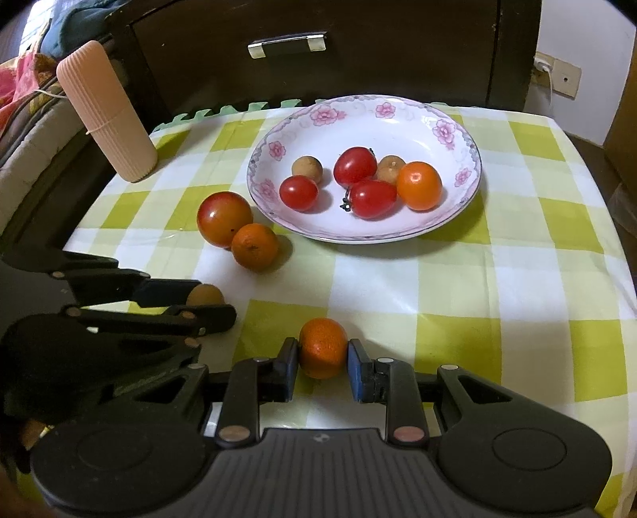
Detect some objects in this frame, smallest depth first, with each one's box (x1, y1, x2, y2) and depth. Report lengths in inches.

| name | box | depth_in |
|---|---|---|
| orange tomato | [299, 318, 347, 379] | 5.3 |
| orange tomato | [396, 161, 442, 211] | 7.2 |
| red cherry tomato | [342, 179, 397, 219] | 7.6 |
| orange tomato | [197, 191, 253, 248] | 8.0 |
| red cherry tomato | [279, 176, 318, 212] | 8.1 |
| red cherry tomato | [334, 147, 377, 188] | 8.2 |
| white floral plate | [247, 95, 482, 244] | 9.6 |

